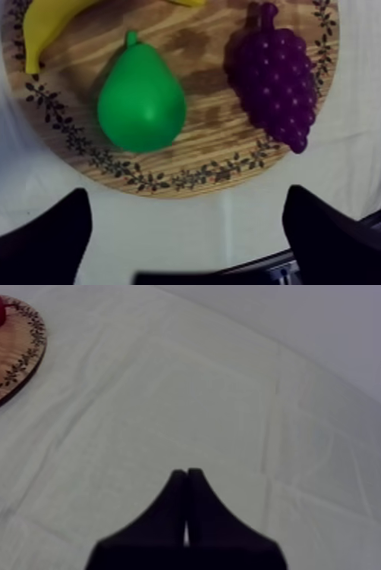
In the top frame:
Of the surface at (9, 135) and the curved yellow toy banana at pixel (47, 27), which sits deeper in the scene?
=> The surface at (9, 135).
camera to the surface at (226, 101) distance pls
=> 282 mm.
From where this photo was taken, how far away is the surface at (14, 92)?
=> 223 mm.
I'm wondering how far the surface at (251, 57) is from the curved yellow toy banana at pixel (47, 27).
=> 168 mm.
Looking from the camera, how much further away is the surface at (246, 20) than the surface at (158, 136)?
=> 37 mm.
